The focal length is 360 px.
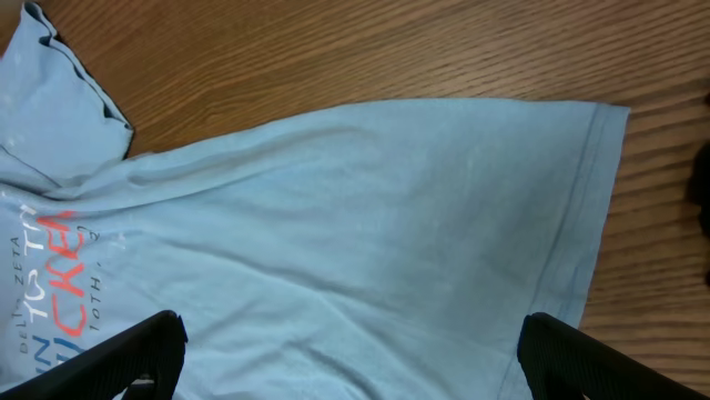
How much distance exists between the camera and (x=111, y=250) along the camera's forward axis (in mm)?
367

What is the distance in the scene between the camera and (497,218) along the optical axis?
229mm

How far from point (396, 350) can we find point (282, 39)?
247mm

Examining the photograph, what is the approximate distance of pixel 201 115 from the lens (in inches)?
12.03

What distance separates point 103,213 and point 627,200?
1.447ft

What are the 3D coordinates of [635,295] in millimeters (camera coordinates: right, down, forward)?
(165, 56, 207)

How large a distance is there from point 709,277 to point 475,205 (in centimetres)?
12.6

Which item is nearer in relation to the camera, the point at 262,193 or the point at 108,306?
the point at 262,193

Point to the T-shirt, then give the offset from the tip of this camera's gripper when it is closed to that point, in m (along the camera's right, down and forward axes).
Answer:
[332, 222], offset (-0.015, -0.017, 0.178)

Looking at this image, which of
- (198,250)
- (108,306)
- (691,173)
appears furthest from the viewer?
(108,306)

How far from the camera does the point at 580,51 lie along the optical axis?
203 millimetres

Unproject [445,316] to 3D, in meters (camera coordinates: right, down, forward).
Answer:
(0.065, 0.082, 0.250)

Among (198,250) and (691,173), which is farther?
(198,250)

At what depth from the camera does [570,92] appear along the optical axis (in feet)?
0.68

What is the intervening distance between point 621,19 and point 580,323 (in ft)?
0.58

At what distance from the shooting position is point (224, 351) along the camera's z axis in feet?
1.07

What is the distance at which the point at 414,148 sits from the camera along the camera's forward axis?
0.799ft

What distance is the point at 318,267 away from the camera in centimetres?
28.1
